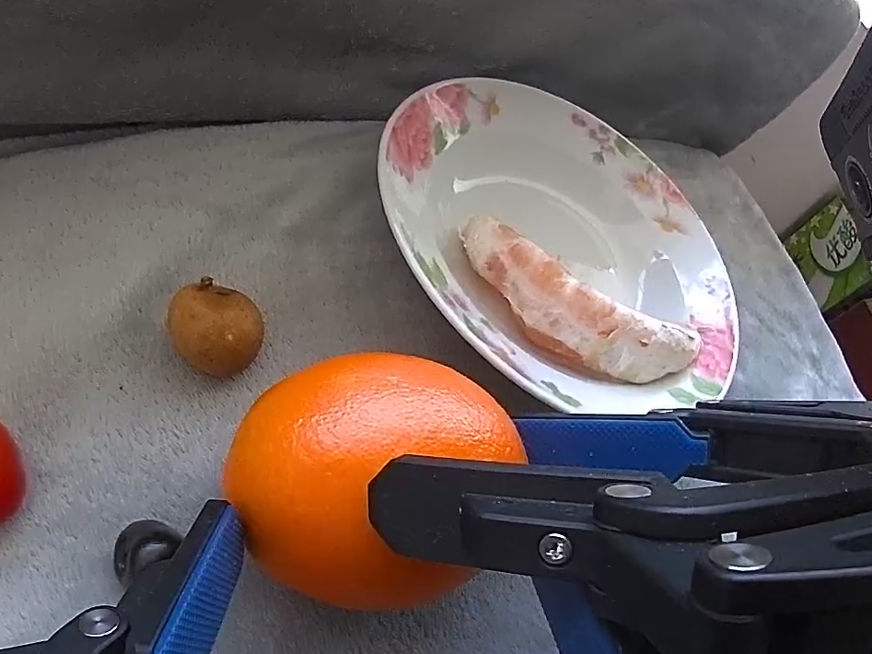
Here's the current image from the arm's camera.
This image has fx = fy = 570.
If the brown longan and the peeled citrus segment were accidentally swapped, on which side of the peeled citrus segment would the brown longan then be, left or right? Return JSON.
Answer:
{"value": "right"}
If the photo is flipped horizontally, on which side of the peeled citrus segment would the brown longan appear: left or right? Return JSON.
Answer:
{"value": "right"}
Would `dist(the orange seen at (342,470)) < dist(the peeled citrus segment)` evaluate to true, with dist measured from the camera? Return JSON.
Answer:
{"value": "yes"}
